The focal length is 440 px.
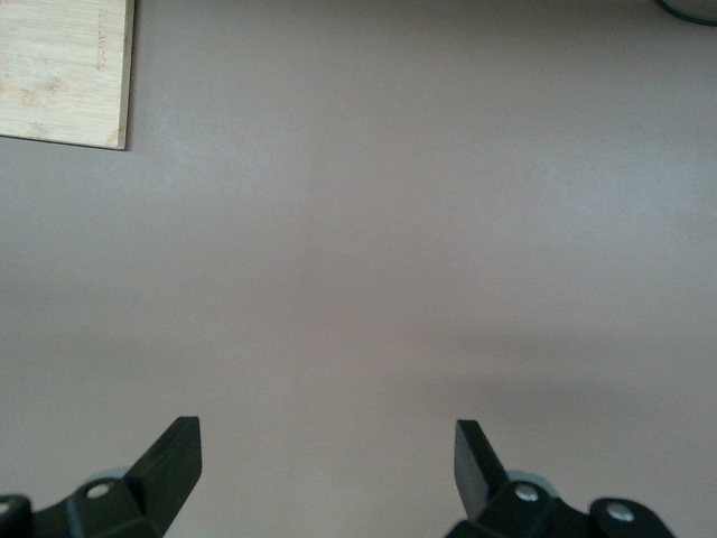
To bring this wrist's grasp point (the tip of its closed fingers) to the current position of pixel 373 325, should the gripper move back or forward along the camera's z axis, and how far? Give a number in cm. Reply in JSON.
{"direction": "forward", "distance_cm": 39.3}

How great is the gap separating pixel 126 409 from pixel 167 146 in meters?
0.348

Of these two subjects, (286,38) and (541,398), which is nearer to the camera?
(286,38)

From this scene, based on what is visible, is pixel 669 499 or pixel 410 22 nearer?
pixel 410 22

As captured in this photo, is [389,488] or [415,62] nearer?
[415,62]

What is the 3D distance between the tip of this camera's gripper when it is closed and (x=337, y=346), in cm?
39.8

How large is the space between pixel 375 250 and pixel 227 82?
0.894ft

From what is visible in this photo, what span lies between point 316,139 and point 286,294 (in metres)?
0.196

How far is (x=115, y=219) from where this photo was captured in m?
0.542

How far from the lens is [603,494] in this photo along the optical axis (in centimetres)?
57.9

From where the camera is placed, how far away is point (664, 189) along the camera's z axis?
0.536 m

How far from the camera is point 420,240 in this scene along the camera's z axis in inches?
21.43

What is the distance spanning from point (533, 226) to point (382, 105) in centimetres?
24.0

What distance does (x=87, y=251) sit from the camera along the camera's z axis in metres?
0.547

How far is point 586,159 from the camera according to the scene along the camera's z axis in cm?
53.2

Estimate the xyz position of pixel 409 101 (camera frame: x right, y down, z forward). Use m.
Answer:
(0.058, -0.206, 0.525)

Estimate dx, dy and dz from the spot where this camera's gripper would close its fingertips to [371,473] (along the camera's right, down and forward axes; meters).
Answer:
(0.024, 0.212, 0.414)

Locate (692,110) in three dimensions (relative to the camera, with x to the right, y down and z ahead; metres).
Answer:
(0.405, -0.196, 0.524)

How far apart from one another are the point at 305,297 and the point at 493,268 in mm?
241

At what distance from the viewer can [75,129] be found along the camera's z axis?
52.3cm

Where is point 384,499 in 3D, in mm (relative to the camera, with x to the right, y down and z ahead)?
(32, 309, 582)

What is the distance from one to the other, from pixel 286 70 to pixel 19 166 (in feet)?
1.160

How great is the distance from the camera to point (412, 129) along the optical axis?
0.529 meters

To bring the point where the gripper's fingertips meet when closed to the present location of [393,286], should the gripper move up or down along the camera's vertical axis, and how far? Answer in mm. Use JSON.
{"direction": "up", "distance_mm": 40}

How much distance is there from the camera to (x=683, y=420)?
0.568 meters
